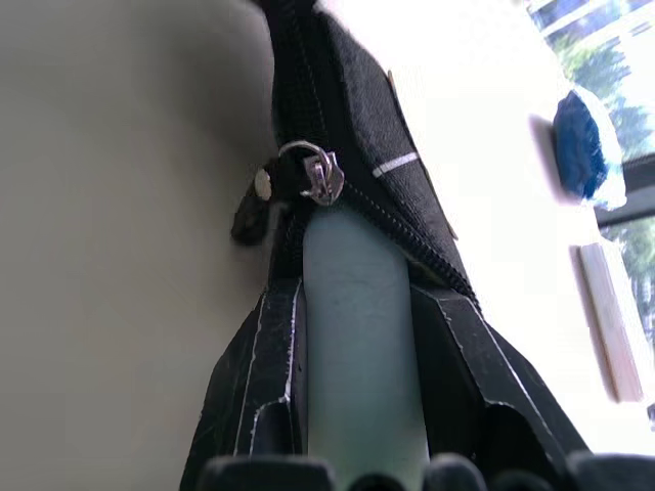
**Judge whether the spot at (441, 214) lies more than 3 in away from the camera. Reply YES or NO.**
YES.

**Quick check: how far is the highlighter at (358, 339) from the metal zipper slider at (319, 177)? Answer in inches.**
1.5 in.

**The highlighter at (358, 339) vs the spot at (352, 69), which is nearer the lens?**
The highlighter at (358, 339).

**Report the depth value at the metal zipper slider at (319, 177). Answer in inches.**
3.6 in.

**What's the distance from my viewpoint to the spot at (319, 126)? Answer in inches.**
3.9 in.

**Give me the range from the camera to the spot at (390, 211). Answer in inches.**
3.5 in.

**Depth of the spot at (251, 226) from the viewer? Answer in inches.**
5.3 in.

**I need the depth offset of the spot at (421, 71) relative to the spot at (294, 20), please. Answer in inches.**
6.9 in.

